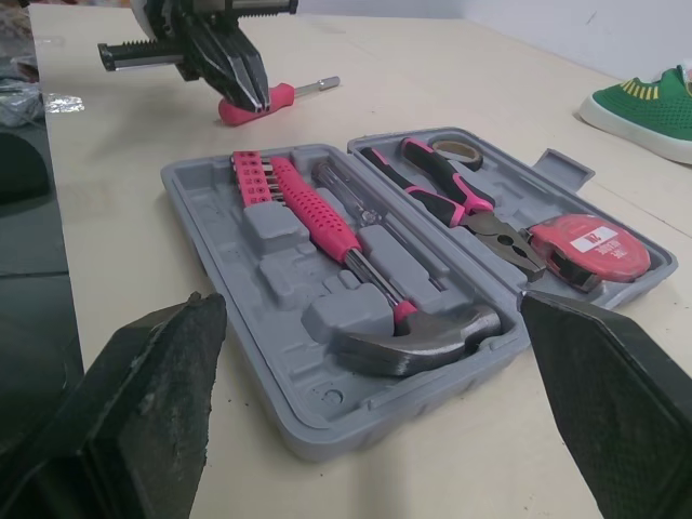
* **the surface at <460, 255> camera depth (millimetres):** 212
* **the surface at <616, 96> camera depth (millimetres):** 464
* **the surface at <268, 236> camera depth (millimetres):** 210
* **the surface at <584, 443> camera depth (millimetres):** 75
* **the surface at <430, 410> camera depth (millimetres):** 166
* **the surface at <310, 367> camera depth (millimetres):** 165
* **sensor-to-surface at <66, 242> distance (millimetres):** 218
